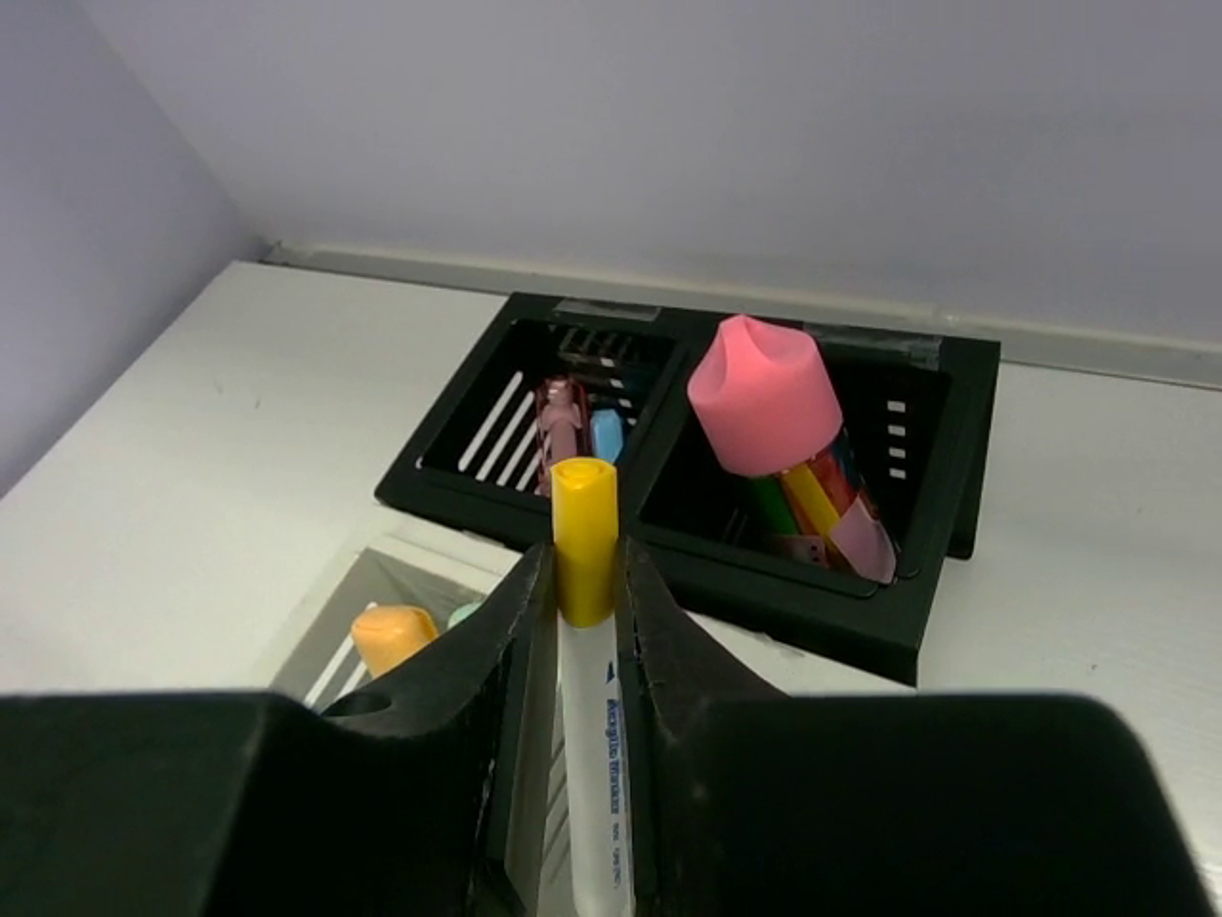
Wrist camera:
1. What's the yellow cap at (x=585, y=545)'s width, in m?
Around 0.011 meters, I'd say.
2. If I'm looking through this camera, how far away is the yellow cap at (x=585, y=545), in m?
I'd say 0.135 meters.
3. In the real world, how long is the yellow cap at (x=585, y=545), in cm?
Around 3.2 centimeters long.
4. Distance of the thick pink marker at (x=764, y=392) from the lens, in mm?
Around 217 millimeters.
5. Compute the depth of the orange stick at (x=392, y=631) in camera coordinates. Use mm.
It's about 213 millimeters away.
